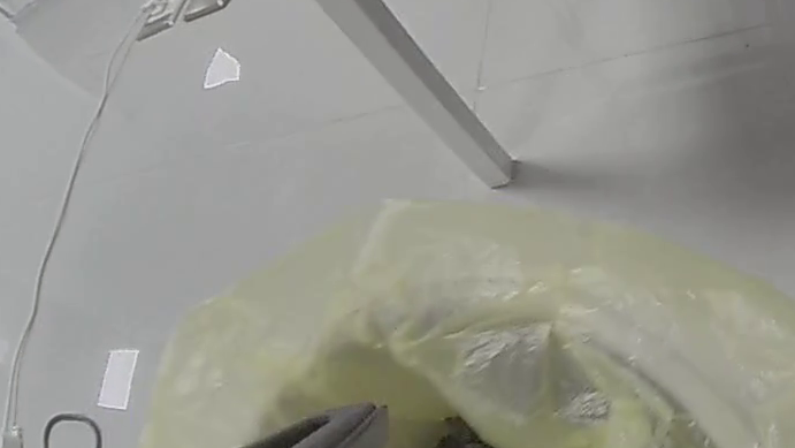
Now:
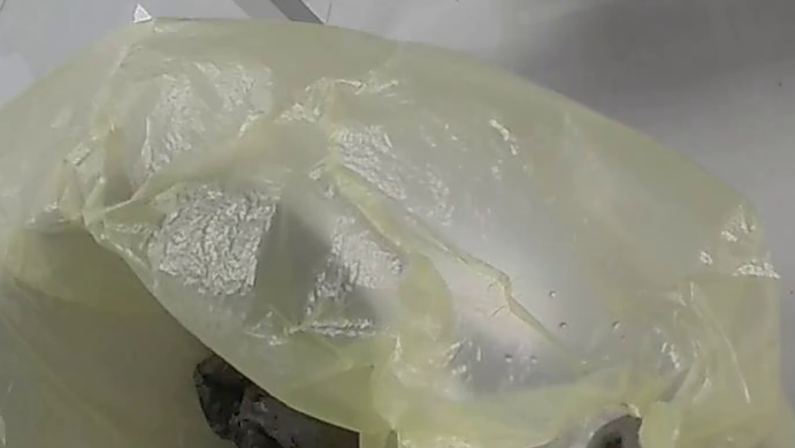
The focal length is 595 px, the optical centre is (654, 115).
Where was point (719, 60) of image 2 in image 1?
out of view
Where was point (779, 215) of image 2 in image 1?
out of view
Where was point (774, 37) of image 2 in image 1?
out of view
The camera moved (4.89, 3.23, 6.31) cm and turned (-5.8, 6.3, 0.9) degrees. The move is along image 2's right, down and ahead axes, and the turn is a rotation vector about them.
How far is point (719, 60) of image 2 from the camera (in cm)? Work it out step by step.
Match in image 1: out of view, so can't triangulate
Estimated depth ≈ 39.9 cm
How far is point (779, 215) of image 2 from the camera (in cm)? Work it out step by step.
Match in image 1: out of view, so can't triangulate
Estimated depth ≈ 34.4 cm
